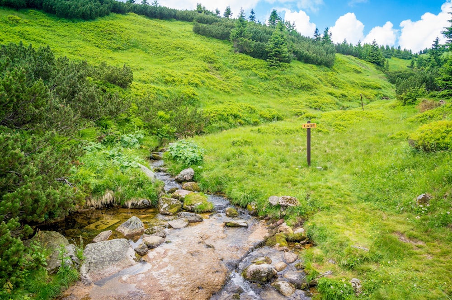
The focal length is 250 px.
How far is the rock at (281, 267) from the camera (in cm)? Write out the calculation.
Edge pixels: (274, 268), (286, 263)
Actual span ≈ 30.0 cm
Apparent span = √((286 − 274)² + (268 − 263)²) = 13 px
Depth = focal length × actual span / apparent span = 250 × 30.0 / 13 = 576.9 cm
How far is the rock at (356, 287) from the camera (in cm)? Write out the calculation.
Edge pixels: (352, 278), (359, 294)
Actual span ≈ 35.9 cm
Apparent span = √((359 − 352)² + (294 − 278)²) = 17 px
Depth = focal length × actual span / apparent span = 250 × 35.9 / 17 = 527.9 cm
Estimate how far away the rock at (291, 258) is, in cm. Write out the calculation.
Edge pixels: (283, 257), (297, 257)
Actual span ≈ 35.0 cm
Apparent span = 297 − 283 = 14 px
Depth = focal length × actual span / apparent span = 250 × 35.0 / 14 = 625.0 cm
